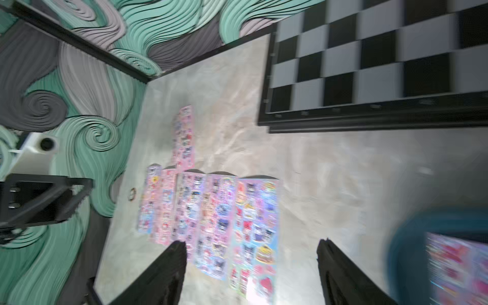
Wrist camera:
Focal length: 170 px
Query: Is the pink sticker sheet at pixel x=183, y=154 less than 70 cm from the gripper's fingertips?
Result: Yes
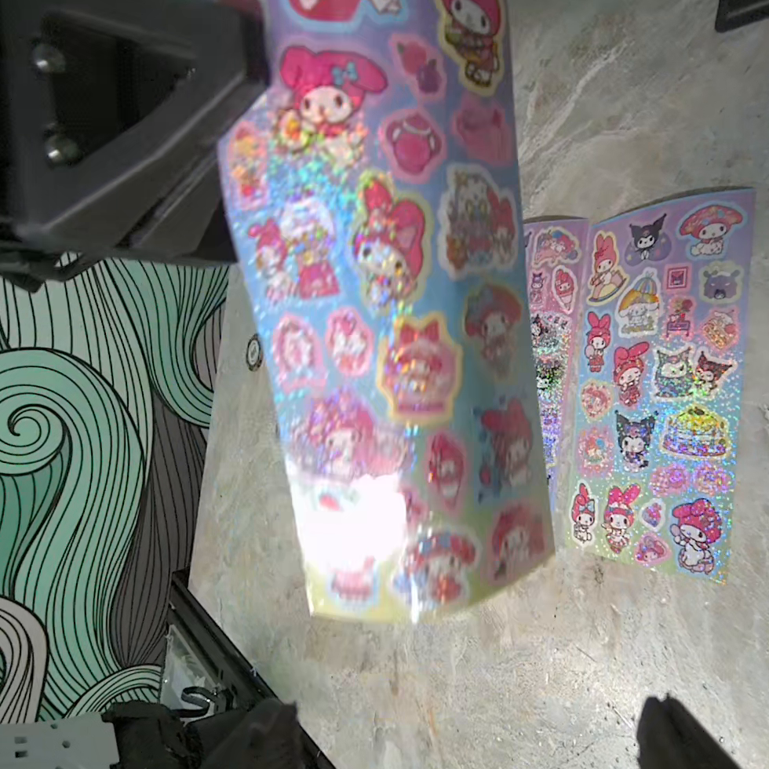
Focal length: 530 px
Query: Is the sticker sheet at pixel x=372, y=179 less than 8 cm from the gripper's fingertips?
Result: No
